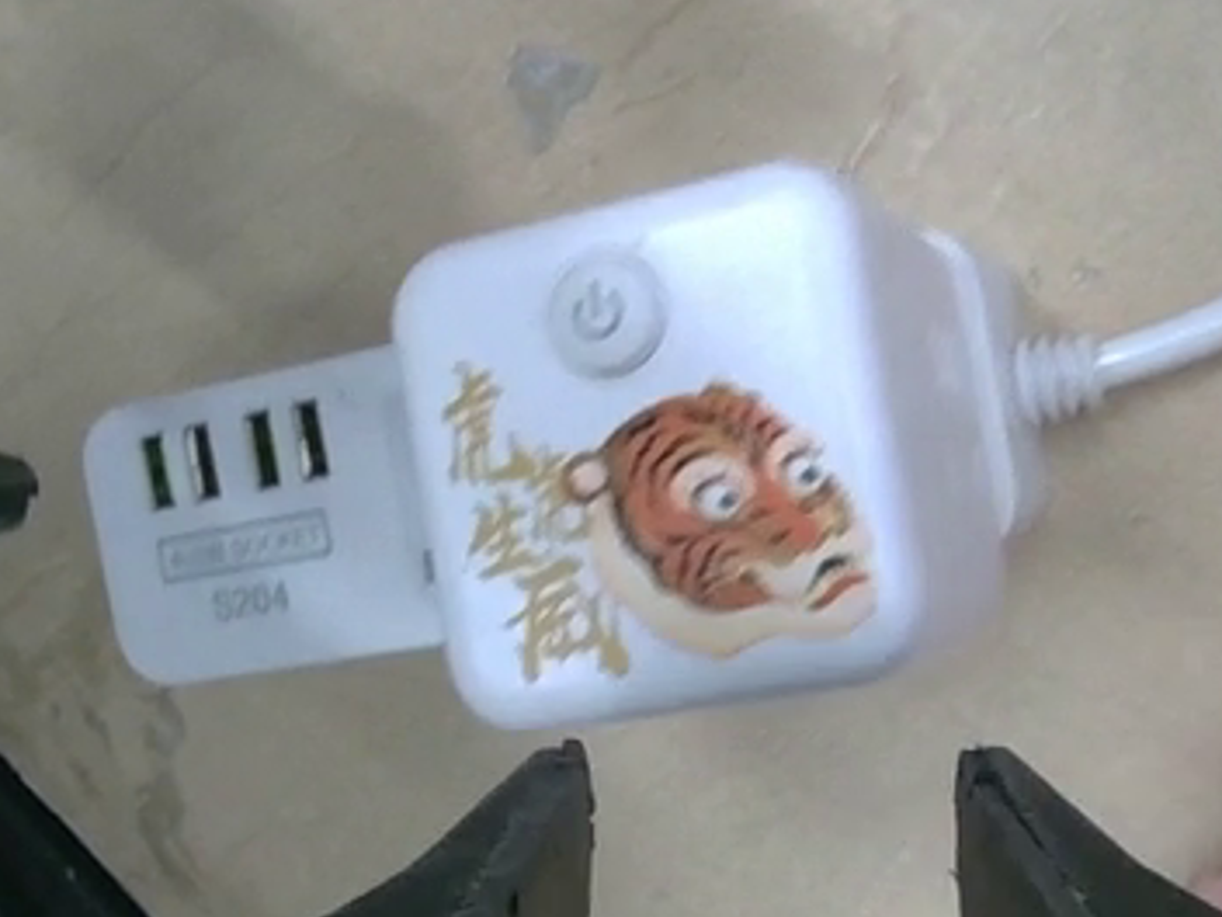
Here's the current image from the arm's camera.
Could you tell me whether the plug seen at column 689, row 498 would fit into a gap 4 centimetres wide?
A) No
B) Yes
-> A)
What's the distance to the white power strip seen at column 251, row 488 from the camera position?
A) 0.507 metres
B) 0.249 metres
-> B)
